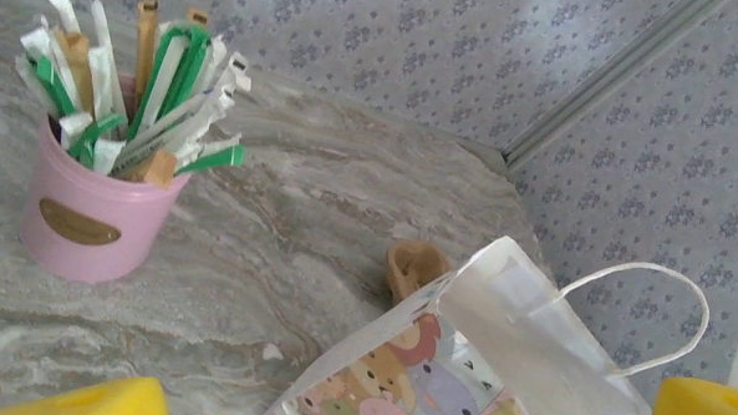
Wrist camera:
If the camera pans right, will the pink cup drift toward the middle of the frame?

no

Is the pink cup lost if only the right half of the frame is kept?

yes

